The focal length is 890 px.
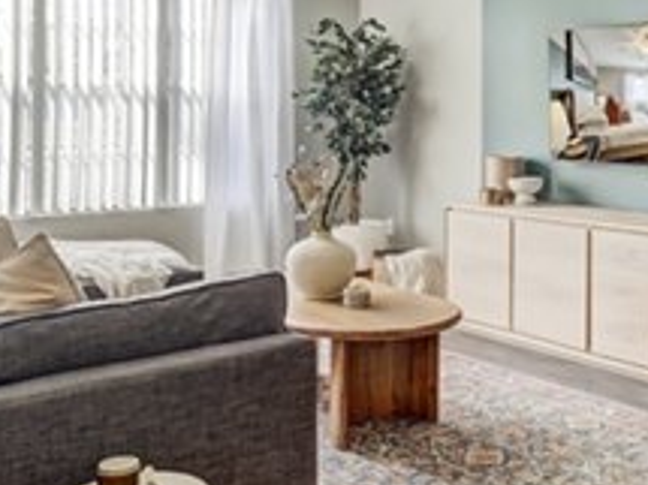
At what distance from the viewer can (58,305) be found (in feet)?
7.64

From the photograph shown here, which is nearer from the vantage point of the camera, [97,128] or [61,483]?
[61,483]

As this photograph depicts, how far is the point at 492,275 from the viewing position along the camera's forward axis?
191 inches

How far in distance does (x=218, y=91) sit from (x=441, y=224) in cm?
169

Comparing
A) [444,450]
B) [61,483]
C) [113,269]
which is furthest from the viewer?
[113,269]

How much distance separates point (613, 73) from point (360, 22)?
2315 millimetres

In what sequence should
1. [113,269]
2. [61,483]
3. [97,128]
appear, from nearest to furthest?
[61,483], [113,269], [97,128]

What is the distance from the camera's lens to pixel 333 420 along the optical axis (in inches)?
135

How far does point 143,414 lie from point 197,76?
3904 millimetres

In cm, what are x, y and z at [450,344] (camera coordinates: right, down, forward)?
(69, 53, 485)

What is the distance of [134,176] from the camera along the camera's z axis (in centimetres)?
559

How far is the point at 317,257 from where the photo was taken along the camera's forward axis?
3.69 meters

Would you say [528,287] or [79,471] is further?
[528,287]

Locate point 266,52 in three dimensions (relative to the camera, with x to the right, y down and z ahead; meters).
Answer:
(-0.36, -1.25, 5.85)

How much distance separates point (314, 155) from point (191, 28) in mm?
1222

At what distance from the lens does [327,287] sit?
370 cm

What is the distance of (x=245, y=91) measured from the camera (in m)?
5.80

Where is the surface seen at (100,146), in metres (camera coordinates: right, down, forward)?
(-1.28, -0.59, 5.44)

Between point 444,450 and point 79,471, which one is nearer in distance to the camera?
point 79,471

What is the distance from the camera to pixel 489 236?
485cm

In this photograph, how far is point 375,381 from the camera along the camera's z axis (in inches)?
141

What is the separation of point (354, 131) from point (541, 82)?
130cm

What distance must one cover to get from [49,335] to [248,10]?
405 centimetres
